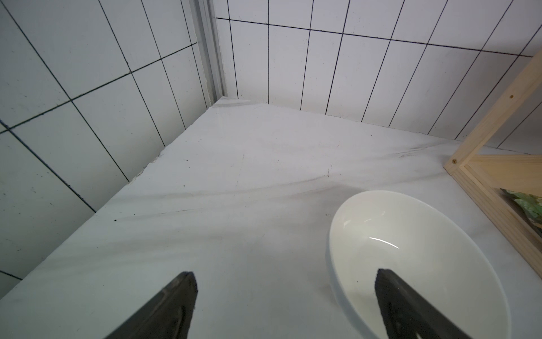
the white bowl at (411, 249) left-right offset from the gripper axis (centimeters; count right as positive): +12.0
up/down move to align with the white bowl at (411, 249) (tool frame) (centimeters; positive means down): +5.2
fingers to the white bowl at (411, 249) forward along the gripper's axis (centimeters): 6.3
